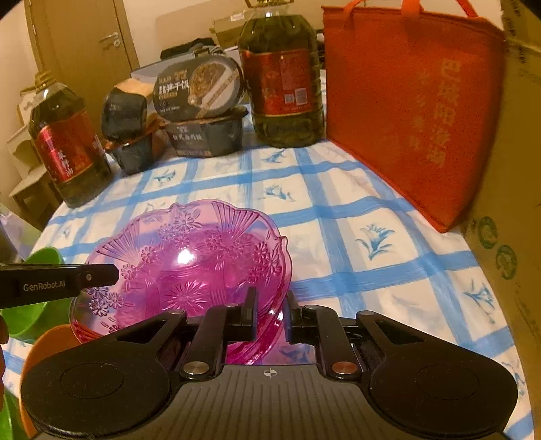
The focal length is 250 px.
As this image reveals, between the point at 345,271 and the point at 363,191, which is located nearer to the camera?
the point at 345,271

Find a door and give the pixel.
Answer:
[85,44]

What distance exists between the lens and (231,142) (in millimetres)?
485

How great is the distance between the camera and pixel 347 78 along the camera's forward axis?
0.35 meters

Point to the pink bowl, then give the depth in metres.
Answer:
[189, 261], 0.218 metres

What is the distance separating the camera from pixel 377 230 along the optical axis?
0.31 metres

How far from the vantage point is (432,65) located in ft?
0.63

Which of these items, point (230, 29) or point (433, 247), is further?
point (230, 29)

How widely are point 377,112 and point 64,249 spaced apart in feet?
1.98

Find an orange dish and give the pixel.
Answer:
(44,345)

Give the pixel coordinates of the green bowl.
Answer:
(44, 257)

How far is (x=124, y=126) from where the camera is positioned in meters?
0.43

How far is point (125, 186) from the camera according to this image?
488 millimetres

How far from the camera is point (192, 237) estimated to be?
0.727 ft

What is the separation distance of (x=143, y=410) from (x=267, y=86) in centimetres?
49.3

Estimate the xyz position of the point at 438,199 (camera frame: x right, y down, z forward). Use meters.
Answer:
(0.226, -0.047, 0.283)

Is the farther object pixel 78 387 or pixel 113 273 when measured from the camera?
pixel 113 273

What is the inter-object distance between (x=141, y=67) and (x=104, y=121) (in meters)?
0.51

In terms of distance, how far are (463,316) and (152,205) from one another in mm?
491

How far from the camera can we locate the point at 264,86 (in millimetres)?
421

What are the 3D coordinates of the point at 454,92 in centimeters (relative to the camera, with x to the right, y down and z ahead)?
(20.0, -15.4, 18.6)
